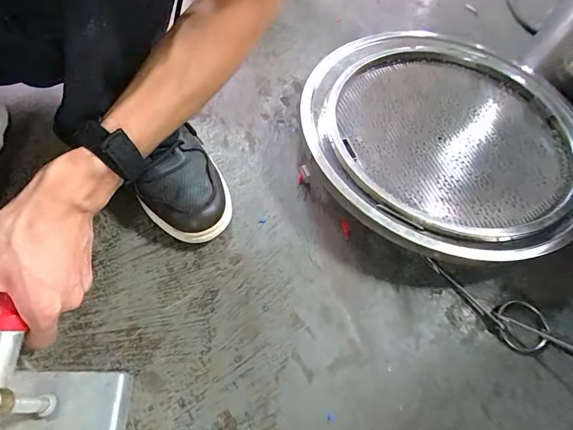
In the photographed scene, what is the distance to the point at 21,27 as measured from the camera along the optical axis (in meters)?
0.31

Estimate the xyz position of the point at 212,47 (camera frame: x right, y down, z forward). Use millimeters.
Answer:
(-61, -138, 308)

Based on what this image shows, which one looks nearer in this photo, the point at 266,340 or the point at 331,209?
the point at 266,340

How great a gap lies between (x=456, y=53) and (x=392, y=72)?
102 mm

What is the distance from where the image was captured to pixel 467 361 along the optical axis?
42.6 centimetres

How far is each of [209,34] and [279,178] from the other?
0.23 metres

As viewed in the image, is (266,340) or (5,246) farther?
(266,340)

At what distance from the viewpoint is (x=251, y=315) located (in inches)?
16.28

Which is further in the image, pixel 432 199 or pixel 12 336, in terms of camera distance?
pixel 432 199

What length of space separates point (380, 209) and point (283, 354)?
0.626 feet

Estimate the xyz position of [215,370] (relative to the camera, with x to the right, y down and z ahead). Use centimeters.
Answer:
(-7.2, 15.8, 38.0)

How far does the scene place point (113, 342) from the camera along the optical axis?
14.81 inches

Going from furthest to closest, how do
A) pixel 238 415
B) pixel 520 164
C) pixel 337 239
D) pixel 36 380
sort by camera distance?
pixel 520 164 > pixel 337 239 > pixel 238 415 > pixel 36 380

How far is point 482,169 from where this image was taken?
53.1cm

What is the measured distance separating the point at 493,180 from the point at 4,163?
64.6cm

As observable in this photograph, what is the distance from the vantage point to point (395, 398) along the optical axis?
38.9 cm

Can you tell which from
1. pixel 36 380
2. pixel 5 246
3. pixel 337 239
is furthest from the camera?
pixel 337 239

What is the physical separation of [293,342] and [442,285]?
19.2 centimetres

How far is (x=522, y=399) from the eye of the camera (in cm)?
41.8

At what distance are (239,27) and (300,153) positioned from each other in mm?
234

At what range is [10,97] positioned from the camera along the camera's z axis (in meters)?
0.50

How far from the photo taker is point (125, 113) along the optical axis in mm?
298

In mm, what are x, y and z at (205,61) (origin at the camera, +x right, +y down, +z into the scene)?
(-68, -127, 310)
